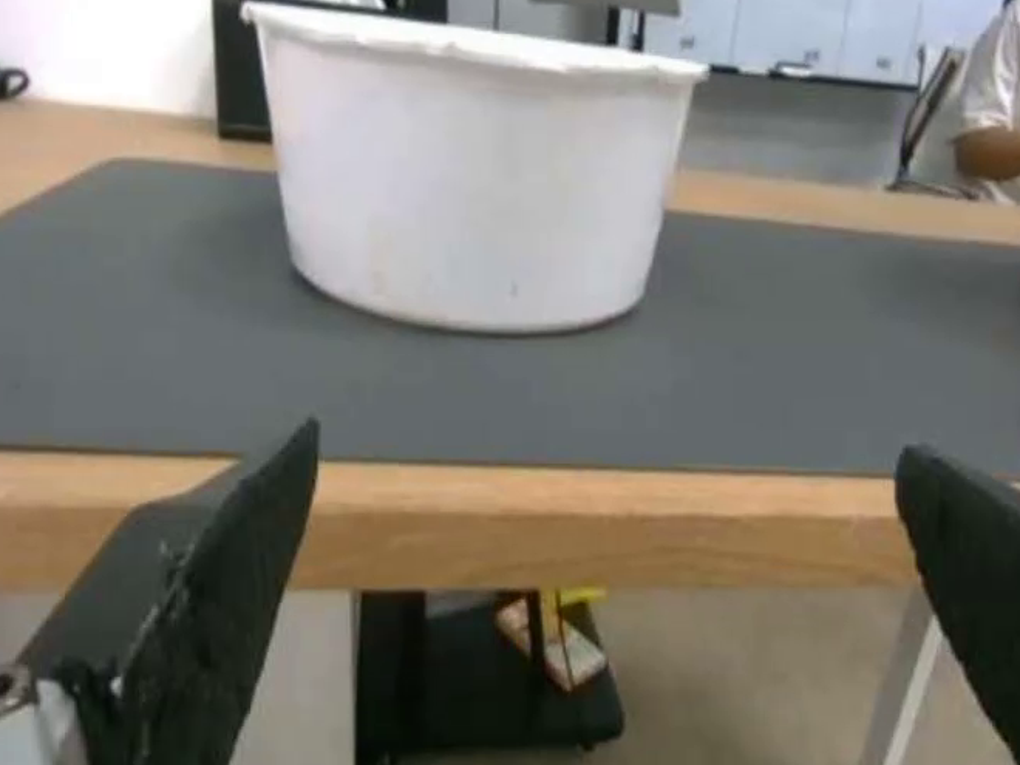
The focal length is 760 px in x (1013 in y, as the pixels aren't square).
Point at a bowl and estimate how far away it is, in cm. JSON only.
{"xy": [472, 167], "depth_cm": 31.1}
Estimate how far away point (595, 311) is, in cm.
37.5
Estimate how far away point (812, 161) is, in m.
3.212
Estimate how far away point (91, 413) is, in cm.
25.8
